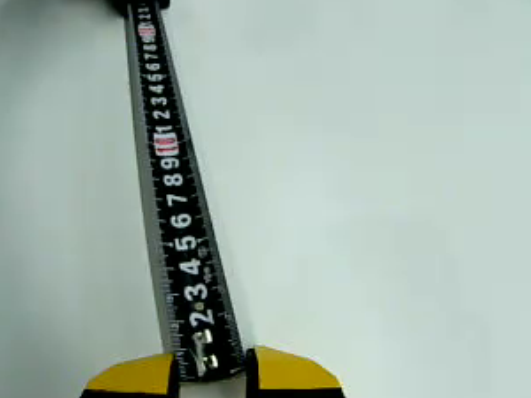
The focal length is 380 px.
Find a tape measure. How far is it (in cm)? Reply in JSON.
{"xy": [195, 305], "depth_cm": 12.7}
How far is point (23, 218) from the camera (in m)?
0.16
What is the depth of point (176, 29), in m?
0.23
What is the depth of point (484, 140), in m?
0.17
